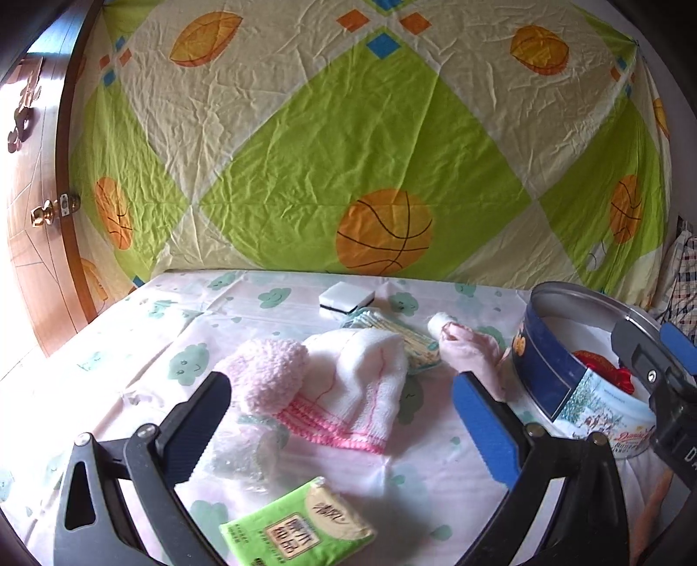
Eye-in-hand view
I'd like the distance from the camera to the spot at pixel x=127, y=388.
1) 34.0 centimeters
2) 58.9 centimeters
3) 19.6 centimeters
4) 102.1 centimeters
3)

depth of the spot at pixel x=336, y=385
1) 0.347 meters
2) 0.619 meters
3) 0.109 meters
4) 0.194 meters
4)

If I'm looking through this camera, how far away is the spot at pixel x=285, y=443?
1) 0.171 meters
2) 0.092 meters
1)

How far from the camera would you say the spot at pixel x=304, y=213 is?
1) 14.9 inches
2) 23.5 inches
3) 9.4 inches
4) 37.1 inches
1)

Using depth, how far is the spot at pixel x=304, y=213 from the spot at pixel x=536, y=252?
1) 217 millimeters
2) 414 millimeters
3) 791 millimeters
2)

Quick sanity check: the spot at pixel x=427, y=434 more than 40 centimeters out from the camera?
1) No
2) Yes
1)

